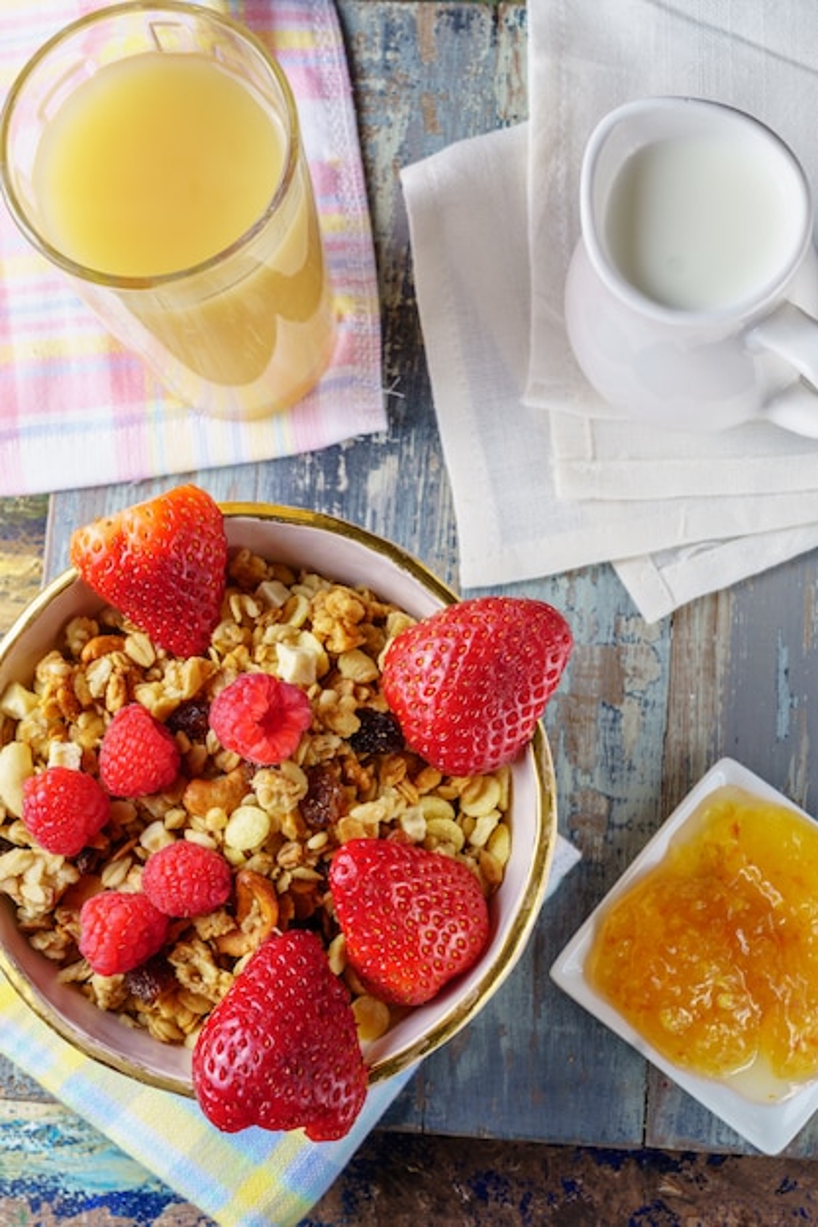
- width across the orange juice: 6.1 cm.
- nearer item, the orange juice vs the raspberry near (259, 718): The raspberry.
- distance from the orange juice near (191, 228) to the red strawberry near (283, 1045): 20.0 cm.
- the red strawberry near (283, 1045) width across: 3.3 cm.
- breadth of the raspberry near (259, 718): 2.1 cm.
